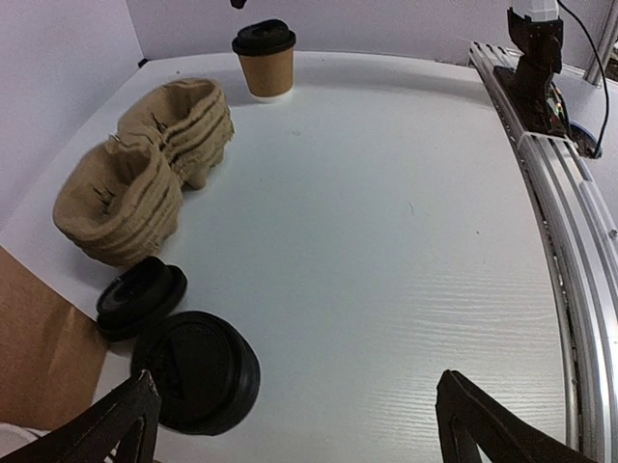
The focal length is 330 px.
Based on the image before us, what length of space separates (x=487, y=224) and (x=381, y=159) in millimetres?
139

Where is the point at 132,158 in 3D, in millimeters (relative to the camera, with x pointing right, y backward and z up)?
(-151, -267, 61)

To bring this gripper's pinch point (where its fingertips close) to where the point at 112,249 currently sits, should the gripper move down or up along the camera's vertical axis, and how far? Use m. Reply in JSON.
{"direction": "up", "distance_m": 0.034}

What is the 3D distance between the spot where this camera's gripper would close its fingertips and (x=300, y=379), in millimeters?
147

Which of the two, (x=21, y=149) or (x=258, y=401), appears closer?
(x=258, y=401)

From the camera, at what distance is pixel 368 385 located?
8.64 inches

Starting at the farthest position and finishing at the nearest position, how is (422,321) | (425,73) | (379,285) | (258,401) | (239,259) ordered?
(425,73)
(239,259)
(379,285)
(422,321)
(258,401)

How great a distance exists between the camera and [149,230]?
0.25 metres

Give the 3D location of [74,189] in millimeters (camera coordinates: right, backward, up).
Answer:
(-207, -253, 34)

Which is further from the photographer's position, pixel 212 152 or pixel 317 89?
pixel 317 89

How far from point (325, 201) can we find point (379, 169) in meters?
0.08

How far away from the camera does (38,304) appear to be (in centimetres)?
17.3

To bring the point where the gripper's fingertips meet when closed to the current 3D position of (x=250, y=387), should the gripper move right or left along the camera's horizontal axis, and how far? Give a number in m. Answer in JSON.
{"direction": "left", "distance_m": 0.033}

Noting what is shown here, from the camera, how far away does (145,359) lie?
202 millimetres

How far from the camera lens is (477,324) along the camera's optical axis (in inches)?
9.38

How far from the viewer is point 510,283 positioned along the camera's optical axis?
0.26m

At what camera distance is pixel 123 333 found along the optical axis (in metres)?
0.21

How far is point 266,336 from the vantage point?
0.25 metres

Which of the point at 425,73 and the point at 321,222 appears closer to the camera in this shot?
the point at 321,222

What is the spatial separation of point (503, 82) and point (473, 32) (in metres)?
0.16

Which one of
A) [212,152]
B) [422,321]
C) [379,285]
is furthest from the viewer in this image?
[212,152]

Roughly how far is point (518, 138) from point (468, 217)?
0.620 feet

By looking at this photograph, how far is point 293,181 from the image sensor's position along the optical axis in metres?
0.35

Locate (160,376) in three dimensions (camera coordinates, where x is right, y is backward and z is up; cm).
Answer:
(-9.6, -19.7, -10.4)

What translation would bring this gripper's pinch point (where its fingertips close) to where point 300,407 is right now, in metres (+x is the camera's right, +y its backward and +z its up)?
(0.001, -0.120, -0.079)

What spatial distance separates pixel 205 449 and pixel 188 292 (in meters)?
0.14

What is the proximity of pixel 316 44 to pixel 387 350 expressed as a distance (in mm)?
600
